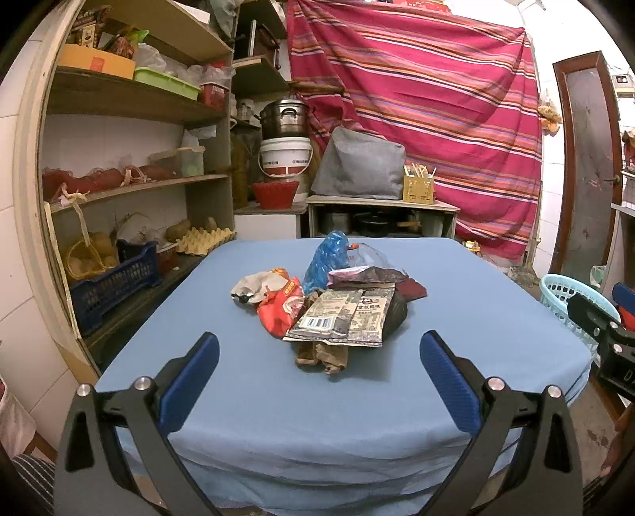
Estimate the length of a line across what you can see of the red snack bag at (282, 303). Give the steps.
Real size ~ 7.9 cm
Edges: (267, 329), (298, 279)
Size in pixels = sqrt((298 - 267)**2 + (329 - 279)**2) = 59 px
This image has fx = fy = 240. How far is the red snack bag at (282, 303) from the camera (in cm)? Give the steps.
Distance from the camera = focal length * real size / size in pixels = 240 * 7.9 / 59 = 32.1 cm
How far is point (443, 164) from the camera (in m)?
1.341
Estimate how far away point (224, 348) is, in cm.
28.8
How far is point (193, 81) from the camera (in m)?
0.675
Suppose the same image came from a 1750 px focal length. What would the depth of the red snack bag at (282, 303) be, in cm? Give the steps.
Distance from the camera = focal length * real size / size in pixels = 1750 * 7.9 / 59 = 234.3 cm
